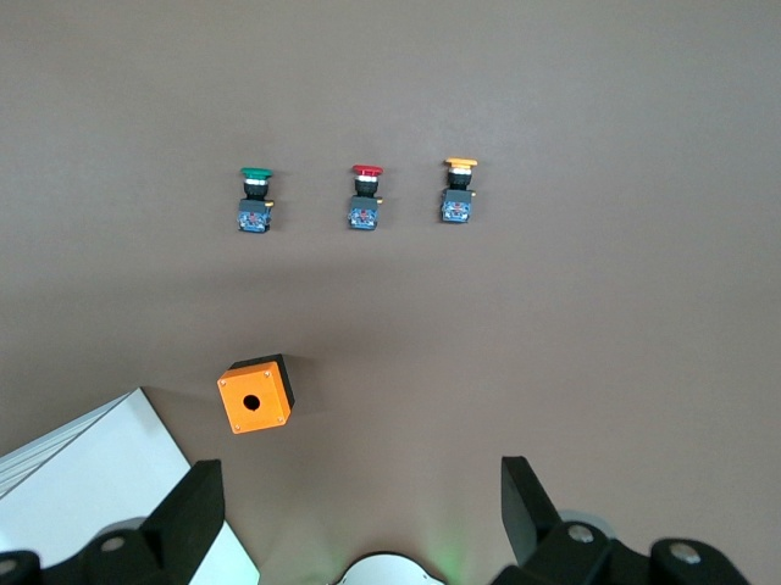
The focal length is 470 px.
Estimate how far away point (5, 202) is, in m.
0.612
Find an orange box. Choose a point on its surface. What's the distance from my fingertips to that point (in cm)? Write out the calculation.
Where the fingertips would meet: at (362, 466), depth ≈ 16.4 cm
Orange box: at (256, 393), depth ≈ 60.2 cm
Ahead = object depth − fingertip depth = 60.2 − 16.4 = 43.8 cm
Right of the fingertips ≈ -16.3 cm
Down from the fingertips ≈ 6.6 cm
Total distance = √(ahead² + right² + down²) = √(43.8² + (-16.3)² + 6.6²) = 47.2 cm
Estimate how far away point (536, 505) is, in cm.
11.8
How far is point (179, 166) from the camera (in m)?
0.602
